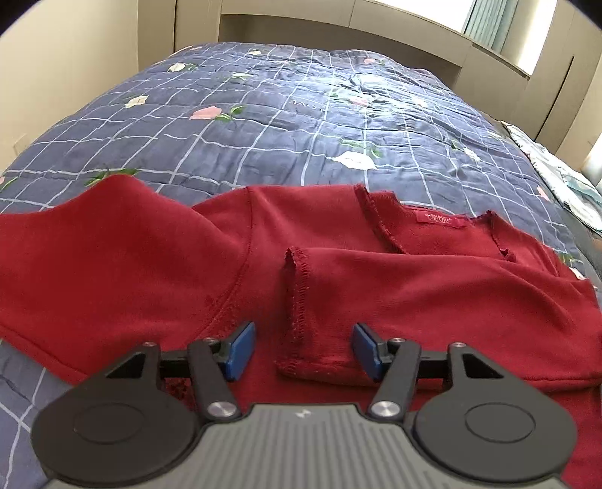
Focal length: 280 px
What's the z-distance of the blue checked quilt at [301, 124] from the camera? A rough figure will do.
14 inches
Report the depth value at the spot at pixel [455, 47]. A rough figure will do.
41 inches
Which is farther from the spot the photo was taken from, the spot at pixel [520, 151] or the spot at pixel [452, 380]?
The spot at pixel [520, 151]
